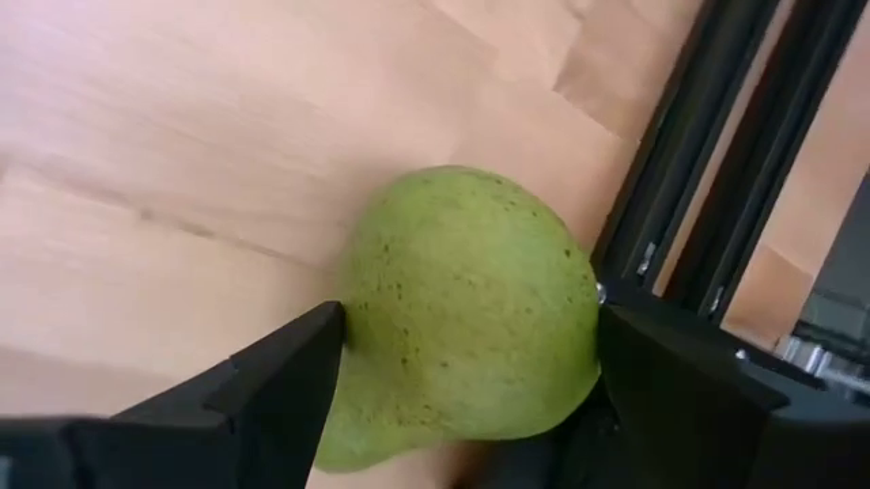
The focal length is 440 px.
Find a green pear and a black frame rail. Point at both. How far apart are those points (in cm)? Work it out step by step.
Green pear: at (468, 319), depth ≈ 9.1 cm
Black frame rail: at (680, 150), depth ≈ 18.4 cm
Difference across the image ≈ 11.1 cm
Depth difference = 18.4 - 9.1 = 9.3 cm
Distance = √(difference across the image² + depth difference²) = √(11.1² + 9.3²) = 14.5 cm
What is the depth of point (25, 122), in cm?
11.3
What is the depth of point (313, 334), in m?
0.082
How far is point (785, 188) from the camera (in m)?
0.250
